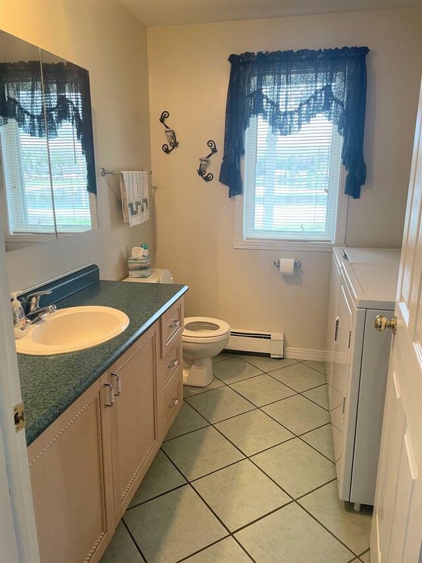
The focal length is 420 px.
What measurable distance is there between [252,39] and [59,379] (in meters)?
2.70

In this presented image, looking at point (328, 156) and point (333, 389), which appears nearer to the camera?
point (333, 389)

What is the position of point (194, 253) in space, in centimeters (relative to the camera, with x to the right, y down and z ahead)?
(-14, -23, 341)

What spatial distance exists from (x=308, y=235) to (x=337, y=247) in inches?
9.7

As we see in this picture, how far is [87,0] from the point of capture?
88.1 inches

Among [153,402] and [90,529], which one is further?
[153,402]

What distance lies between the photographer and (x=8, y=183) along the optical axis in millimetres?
1657

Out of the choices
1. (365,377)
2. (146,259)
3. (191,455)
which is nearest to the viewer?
(365,377)

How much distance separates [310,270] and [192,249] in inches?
37.7

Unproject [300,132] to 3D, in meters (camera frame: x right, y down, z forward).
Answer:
(0.64, -1.08, 3.01)

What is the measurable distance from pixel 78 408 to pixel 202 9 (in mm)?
2622

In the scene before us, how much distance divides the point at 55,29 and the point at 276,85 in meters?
1.54

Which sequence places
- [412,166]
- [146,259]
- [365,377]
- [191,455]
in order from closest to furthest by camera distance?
[412,166] → [365,377] → [191,455] → [146,259]

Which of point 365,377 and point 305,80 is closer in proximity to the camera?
point 365,377

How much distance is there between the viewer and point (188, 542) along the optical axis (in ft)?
5.59

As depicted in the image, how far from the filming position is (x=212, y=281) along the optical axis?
3420 mm

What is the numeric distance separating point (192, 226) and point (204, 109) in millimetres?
878

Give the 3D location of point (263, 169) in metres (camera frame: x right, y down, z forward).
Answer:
(0.39, -0.84, 3.14)

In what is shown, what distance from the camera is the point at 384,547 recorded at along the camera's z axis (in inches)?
49.1

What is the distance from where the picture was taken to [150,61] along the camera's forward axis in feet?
10.3

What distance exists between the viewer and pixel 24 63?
171cm

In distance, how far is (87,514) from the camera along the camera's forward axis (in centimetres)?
138

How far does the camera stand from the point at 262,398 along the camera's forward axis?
2789 millimetres
